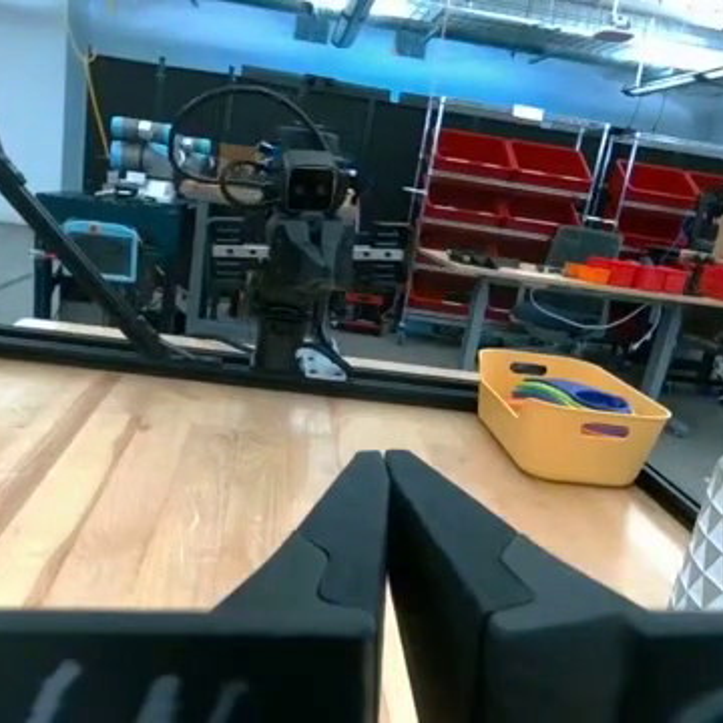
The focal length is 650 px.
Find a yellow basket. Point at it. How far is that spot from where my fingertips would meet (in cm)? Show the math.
Where the fingertips would meet: pixel (378, 477), depth ~ 10.9 cm
Yellow basket: pixel (569, 444), depth ~ 59.4 cm
Ahead = object depth - fingertip depth = 59.4 - 10.9 = 48.5 cm
Right of the fingertips ~ 22.2 cm
Down from the fingertips ~ 5.3 cm
Total distance = sqrt(ahead**2 + right**2 + down**2) = sqrt(48.5**2 + 22.2**2 + 5.3**2) = 53.6 cm
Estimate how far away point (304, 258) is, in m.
0.533
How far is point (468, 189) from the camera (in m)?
4.161
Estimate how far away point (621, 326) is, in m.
3.726
